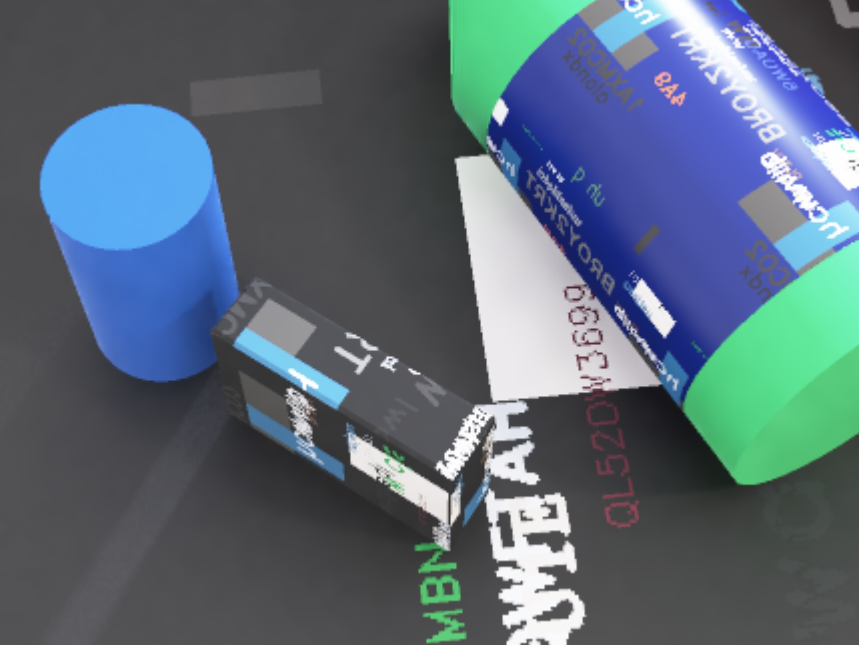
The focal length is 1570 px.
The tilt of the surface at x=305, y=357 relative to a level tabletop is 0°.
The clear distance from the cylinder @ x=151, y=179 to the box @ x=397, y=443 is 0.9 cm.
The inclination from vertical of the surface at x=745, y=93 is 80°.
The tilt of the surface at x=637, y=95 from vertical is 68°.
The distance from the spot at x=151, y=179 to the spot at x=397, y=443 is 6.5 cm.
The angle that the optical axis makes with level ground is 63°.
